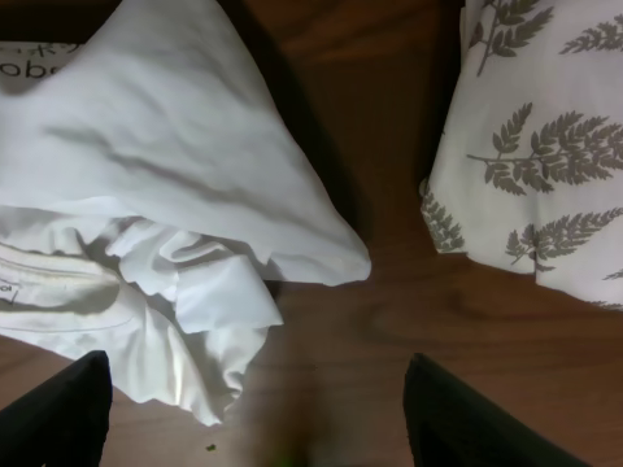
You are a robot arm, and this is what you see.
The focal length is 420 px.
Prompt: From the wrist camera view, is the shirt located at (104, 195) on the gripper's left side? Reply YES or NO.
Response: YES.

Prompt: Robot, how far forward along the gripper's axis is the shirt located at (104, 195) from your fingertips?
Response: 156 millimeters in the pointing direction.

